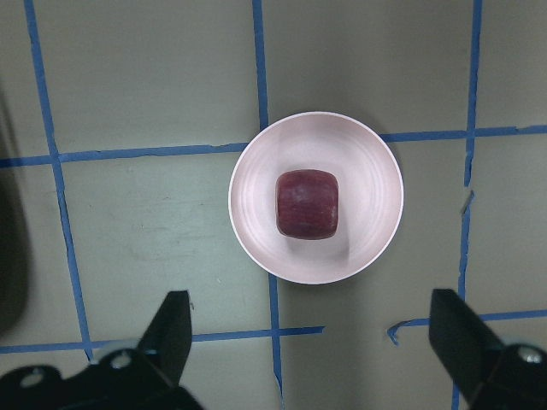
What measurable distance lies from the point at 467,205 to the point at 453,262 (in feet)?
0.24

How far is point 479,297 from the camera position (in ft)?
1.66

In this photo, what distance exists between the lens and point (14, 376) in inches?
3.61

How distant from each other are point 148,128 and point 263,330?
28.2 cm

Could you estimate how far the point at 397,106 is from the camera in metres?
0.45

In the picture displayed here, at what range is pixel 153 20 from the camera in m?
0.42

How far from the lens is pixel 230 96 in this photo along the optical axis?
441 millimetres

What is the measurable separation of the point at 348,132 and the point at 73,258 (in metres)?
0.35

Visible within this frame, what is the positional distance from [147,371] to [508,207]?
19.47 inches

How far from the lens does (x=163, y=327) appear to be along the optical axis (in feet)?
0.38

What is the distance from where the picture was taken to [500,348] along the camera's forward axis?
107mm

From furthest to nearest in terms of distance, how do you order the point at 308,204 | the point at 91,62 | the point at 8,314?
the point at 8,314 > the point at 91,62 > the point at 308,204

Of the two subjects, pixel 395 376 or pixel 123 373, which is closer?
pixel 123 373

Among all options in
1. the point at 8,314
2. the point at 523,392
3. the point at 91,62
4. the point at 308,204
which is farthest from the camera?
the point at 8,314

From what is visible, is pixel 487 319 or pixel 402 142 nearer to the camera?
pixel 402 142

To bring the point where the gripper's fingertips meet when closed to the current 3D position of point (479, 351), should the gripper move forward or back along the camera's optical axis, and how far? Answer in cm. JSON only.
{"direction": "back", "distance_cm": 5.1}

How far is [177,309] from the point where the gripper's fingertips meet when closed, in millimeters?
54

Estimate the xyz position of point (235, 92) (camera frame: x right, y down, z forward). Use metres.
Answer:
(-0.050, -0.122, 0.440)

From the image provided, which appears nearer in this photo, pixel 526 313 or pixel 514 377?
pixel 514 377

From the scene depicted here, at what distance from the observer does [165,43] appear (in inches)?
16.79

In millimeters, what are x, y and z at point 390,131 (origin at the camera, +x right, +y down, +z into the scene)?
(125, -82, 457)

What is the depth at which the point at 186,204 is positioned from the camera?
465 millimetres

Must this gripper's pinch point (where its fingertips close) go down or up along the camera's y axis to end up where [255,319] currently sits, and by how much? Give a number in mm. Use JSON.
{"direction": "down", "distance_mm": 107}

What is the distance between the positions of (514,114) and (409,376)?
1.154 ft

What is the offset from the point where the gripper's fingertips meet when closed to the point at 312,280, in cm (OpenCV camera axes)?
(2.6, 5.1, 30.6)

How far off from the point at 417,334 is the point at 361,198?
0.20 metres

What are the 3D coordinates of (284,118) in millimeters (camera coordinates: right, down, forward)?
(4, -91, 425)
